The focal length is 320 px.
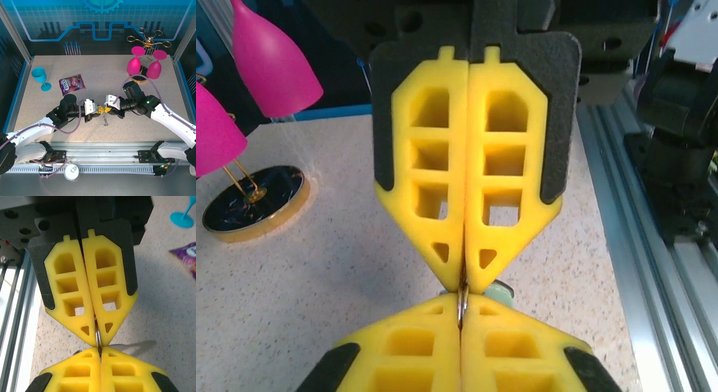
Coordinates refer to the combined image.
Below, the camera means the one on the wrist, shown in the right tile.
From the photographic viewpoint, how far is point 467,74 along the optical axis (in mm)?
77

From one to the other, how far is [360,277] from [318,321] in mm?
62

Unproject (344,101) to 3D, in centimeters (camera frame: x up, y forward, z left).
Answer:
(22.4, 75.6, 26.8)

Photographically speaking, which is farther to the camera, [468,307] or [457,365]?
[468,307]

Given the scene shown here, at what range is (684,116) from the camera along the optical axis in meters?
0.297

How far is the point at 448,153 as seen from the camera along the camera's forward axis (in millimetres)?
85

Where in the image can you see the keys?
(501,288)

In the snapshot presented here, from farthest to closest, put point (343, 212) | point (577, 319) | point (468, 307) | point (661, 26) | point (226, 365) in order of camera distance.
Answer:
point (661, 26) → point (343, 212) → point (226, 365) → point (577, 319) → point (468, 307)

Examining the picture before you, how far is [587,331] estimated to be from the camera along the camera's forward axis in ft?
0.907

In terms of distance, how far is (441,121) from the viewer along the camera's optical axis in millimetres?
90

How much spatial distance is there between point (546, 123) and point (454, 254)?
0.135 feet

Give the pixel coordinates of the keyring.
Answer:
(462, 295)

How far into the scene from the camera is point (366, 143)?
1.938 ft

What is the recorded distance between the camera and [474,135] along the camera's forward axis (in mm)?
79

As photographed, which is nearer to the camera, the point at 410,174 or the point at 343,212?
the point at 410,174

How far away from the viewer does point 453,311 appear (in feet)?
0.259

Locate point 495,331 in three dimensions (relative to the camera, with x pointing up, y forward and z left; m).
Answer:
(-0.031, 0.071, -0.009)

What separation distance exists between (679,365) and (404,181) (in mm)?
287

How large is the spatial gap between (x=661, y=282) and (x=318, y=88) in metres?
0.457
